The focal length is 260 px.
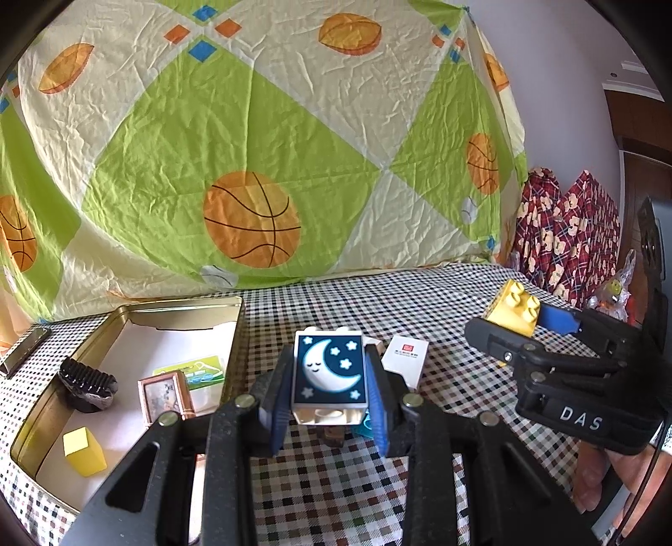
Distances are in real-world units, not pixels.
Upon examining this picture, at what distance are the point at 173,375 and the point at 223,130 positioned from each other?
0.34m

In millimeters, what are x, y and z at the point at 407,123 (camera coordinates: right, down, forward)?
(152, -315, 407)

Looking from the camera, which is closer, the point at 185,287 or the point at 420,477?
the point at 420,477

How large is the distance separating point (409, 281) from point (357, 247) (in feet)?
0.40

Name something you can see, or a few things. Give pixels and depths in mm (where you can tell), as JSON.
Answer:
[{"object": "moon-printed white brick", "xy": [329, 371], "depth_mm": 104}, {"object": "blue teal-patterned card", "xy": [364, 424]}]

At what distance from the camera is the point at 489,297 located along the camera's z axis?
0.41 metres

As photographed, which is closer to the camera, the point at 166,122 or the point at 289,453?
the point at 289,453

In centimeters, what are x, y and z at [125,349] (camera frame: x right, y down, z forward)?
(-25.9, 8.0, 24.6)

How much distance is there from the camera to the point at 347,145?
0.39m

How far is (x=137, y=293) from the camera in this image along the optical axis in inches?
14.46

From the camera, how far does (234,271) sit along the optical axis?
406mm

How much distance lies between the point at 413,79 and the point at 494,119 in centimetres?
29.7

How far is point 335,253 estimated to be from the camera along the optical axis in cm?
45.0

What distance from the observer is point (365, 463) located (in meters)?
0.15

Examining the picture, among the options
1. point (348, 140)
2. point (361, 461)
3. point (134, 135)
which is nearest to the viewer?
point (361, 461)

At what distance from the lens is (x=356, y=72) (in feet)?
1.11

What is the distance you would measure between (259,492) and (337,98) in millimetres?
514

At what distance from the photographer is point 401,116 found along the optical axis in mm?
399
